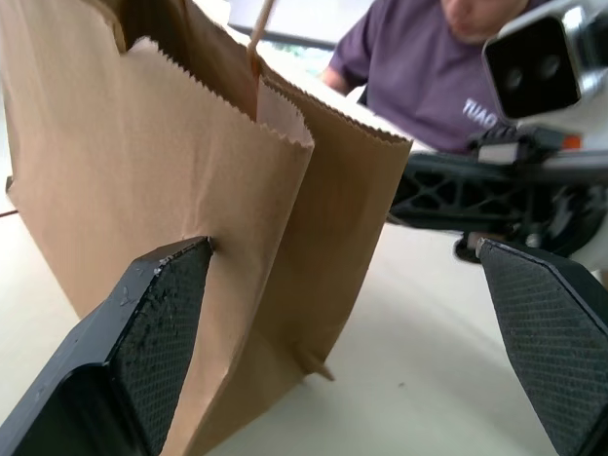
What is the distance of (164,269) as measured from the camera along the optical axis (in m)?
0.07

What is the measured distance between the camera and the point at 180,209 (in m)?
0.11

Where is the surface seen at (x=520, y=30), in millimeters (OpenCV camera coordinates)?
(98, -90, 170)

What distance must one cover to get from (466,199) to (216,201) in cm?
9.6

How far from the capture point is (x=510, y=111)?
190mm

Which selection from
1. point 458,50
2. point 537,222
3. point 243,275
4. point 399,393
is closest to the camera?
point 243,275

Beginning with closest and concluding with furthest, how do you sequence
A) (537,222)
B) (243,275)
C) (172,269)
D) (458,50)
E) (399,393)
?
(172,269) → (243,275) → (537,222) → (399,393) → (458,50)

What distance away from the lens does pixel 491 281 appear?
9.7 cm

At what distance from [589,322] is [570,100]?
14.2cm

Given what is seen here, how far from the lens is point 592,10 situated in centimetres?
15.2

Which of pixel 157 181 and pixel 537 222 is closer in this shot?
pixel 157 181

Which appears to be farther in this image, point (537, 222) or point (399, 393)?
point (399, 393)

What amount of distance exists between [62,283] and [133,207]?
109mm

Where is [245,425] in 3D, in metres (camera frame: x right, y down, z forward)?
(-0.026, 0.088, 0.170)

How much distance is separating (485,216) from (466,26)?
0.69 metres

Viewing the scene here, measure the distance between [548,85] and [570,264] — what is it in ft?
0.44

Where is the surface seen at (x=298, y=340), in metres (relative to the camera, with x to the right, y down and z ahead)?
(-0.002, 0.047, 0.161)

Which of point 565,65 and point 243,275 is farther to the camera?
point 565,65

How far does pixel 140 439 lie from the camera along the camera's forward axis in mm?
63

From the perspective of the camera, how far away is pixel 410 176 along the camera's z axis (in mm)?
131

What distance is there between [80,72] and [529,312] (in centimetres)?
14.4

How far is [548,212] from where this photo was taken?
0.15 m

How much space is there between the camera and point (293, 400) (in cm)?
19.2
